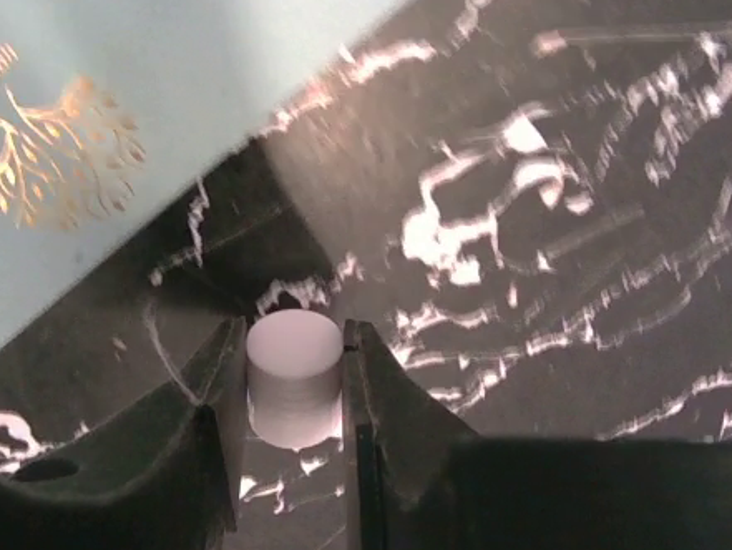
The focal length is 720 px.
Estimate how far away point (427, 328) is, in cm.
17.3
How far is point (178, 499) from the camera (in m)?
0.079
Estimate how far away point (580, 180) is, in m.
0.164
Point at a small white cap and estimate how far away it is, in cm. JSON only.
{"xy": [294, 338], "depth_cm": 14.6}
